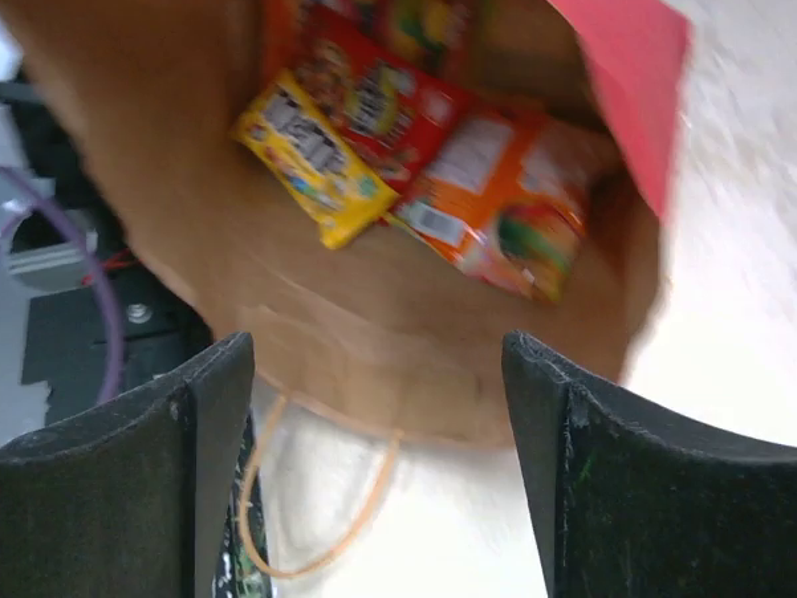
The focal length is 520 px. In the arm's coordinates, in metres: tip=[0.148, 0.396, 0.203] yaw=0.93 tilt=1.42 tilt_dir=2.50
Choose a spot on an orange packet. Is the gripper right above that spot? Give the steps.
Orange packet: at (505, 200)
Going straight down, the gripper lands at: (391, 470)
Offset right in the picture ≈ 0.081 m
Offset up in the picture ≈ 0.165 m
Picture right, in the arm's axes = (cos(yaw), sin(yaw)) = (cos(0.93), sin(0.93)) = (0.598, 0.802)
Picture up, in the arm's axes = (-sin(yaw), cos(yaw)) = (-0.802, 0.598)
Move = offset right * picture right + offset up * picture up = 0.081 * (0.598, 0.802) + 0.165 * (-0.802, 0.598) = (-0.084, 0.164) m
New position = tip + move = (0.148, 0.396) + (-0.084, 0.164) = (0.064, 0.560) m
Length of the move = sqrt((-0.084)^2 + 0.164^2) = 0.184 m
Lined up (within 0.02 m)? 0.184 >= 0.02, so no
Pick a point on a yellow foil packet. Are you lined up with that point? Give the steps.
Yellow foil packet: at (313, 161)
Going straight down, the gripper lands at: (391, 470)
Offset right in the picture ≈ -0.051 m
Offset up in the picture ≈ 0.199 m
Picture right, in the arm's axes = (cos(yaw), sin(yaw)) = (cos(0.93), sin(0.93)) = (0.598, 0.802)
Picture up, in the arm's axes = (-sin(yaw), cos(yaw)) = (-0.802, 0.598)
Move = offset right * picture right + offset up * picture up = -0.051 * (0.598, 0.802) + 0.199 * (-0.802, 0.598) = (-0.190, 0.078) m
New position = tip + move = (0.148, 0.396) + (-0.190, 0.078) = (-0.042, 0.474) m
Length of the move = sqrt((-0.190)^2 + 0.078^2) = 0.205 m
Lined up (within 0.02 m)? 0.205 >= 0.02, so no
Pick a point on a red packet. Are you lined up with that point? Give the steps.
Red packet: at (393, 94)
Going straight down, the gripper lands at: (391, 470)
Offset right in the picture ≈ 0.006 m
Offset up in the picture ≈ 0.241 m
Picture right, in the arm's axes = (cos(yaw), sin(yaw)) = (cos(0.93), sin(0.93)) = (0.598, 0.802)
Picture up, in the arm's axes = (-sin(yaw), cos(yaw)) = (-0.802, 0.598)
Move = offset right * picture right + offset up * picture up = 0.006 * (0.598, 0.802) + 0.241 * (-0.802, 0.598) = (-0.190, 0.149) m
New position = tip + move = (0.148, 0.396) + (-0.190, 0.149) = (-0.042, 0.545) m
Length of the move = sqrt((-0.190)^2 + 0.149^2) = 0.241 m
Lined up (within 0.02 m)? 0.241 >= 0.02, so no
